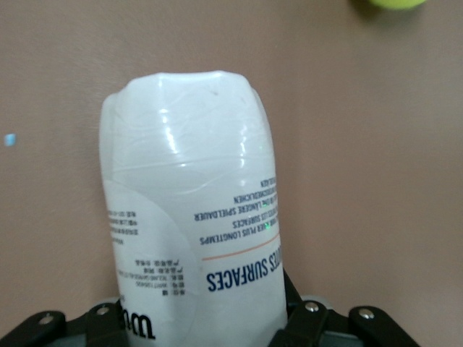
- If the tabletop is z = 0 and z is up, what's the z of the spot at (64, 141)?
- Its height is 0.0 cm.
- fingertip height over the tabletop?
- The tips are 2.5 cm up.
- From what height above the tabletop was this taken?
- The camera is at 18.5 cm.
